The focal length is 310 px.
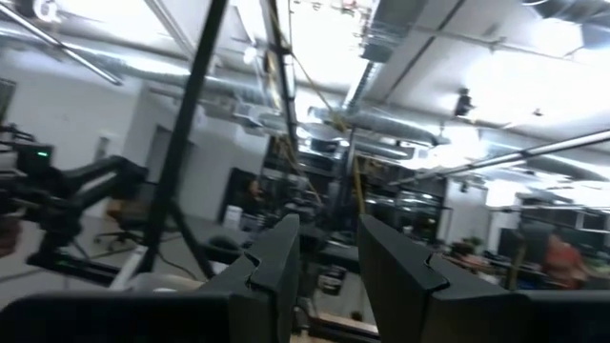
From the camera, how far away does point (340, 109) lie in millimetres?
3993

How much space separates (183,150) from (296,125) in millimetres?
4171

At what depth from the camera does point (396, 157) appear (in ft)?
16.221

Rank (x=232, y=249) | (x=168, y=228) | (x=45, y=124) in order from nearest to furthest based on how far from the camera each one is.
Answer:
1. (x=168, y=228)
2. (x=232, y=249)
3. (x=45, y=124)

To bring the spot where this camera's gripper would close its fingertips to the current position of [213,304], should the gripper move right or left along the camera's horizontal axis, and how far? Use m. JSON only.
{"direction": "left", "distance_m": 0.021}

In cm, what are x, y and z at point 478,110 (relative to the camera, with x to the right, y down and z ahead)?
(201.4, -71.6, 350.1)

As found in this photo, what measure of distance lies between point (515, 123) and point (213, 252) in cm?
382.2

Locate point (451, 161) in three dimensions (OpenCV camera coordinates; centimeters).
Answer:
(220.1, -16.4, 455.5)

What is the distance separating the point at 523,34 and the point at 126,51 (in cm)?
434.7

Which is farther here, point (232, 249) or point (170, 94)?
point (170, 94)

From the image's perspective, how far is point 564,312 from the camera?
35mm

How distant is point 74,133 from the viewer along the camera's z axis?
14.334ft

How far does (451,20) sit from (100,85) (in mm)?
4646

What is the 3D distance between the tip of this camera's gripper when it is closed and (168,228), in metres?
0.717

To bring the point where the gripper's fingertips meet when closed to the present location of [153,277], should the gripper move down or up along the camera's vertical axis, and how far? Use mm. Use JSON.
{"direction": "down", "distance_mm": 192}

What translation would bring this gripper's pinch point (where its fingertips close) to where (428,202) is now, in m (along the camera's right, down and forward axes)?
(1.988, 0.459, 4.788)

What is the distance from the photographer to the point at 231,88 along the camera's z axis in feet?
13.271

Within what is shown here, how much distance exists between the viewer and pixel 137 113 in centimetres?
460.8

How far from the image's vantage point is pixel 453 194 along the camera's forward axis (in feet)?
16.070

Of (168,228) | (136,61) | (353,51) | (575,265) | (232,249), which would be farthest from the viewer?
(136,61)

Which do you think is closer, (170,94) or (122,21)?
(122,21)

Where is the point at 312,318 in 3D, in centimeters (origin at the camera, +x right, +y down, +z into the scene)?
(2.2, 36.0, 75.4)

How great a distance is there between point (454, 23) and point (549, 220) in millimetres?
3845

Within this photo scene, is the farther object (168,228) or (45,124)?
(45,124)

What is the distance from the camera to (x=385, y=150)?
4.937 metres

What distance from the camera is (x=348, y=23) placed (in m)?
2.580

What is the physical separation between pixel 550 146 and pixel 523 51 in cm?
129.1
